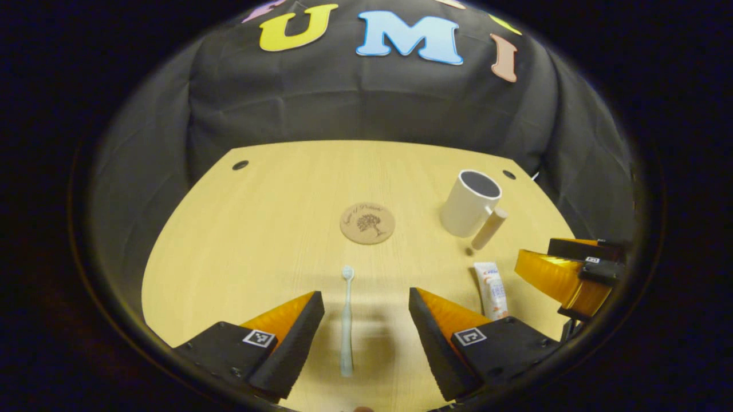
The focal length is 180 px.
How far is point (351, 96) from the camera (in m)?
0.598
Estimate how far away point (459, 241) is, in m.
0.316
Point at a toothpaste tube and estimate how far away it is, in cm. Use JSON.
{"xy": [487, 270], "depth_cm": 23.5}
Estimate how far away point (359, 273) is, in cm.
26.0
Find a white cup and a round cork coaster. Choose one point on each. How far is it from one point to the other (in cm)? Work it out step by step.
White cup: at (474, 196), depth ≈ 25.8 cm
Round cork coaster: at (367, 219), depth ≈ 34.5 cm
Gap in the image plane ≈ 17.6 cm
Depth gap = 34.5 − 25.8 = 8.7 cm
Straight-line distance = √(gap in the image plane² + depth gap²) = √(17.6² + 8.7²) = 19.6 cm
